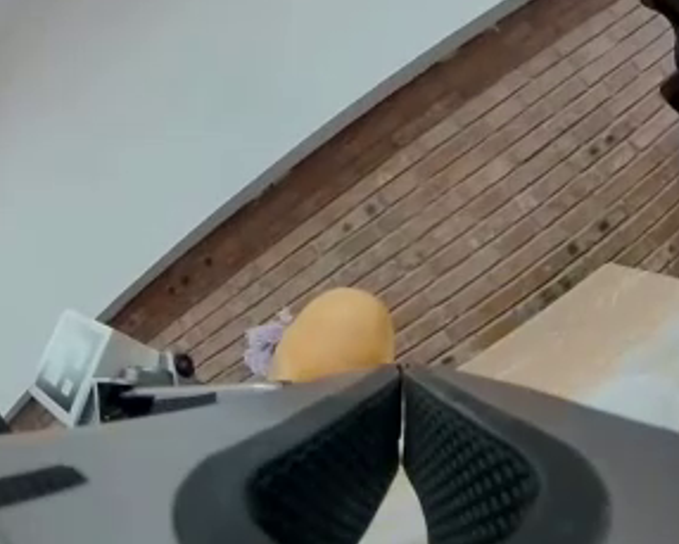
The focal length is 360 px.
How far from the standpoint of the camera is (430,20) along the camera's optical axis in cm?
76.9

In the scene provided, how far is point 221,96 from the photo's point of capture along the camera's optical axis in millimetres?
979

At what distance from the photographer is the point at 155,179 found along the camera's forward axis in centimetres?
108.3

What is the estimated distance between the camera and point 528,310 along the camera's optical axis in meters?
0.900

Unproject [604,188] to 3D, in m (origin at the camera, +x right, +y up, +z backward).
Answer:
(0.717, 0.201, -0.793)

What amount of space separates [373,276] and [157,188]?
726mm

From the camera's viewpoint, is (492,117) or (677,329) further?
(492,117)

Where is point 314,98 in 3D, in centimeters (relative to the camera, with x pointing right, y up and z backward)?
(-7.8, 46.0, -89.3)

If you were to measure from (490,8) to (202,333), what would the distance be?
4.396 ft

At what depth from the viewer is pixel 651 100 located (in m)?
0.708

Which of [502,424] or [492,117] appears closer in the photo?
[502,424]

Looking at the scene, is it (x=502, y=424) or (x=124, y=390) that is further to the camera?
(x=124, y=390)

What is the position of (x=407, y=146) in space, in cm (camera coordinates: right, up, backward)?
(18.7, 35.3, -95.3)

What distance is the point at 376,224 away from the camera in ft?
3.305

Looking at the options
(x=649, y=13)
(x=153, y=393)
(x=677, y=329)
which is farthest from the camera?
(x=649, y=13)

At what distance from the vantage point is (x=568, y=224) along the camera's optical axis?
2.750 ft

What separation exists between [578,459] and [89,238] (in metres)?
1.499

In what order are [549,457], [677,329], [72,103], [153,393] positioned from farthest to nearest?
[72,103], [677,329], [153,393], [549,457]

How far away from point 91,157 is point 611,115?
173.2cm

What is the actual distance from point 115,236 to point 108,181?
7.55 inches

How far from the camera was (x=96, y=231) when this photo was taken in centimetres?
119.2

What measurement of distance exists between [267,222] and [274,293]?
220 mm

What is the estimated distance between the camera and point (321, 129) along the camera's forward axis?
902 mm
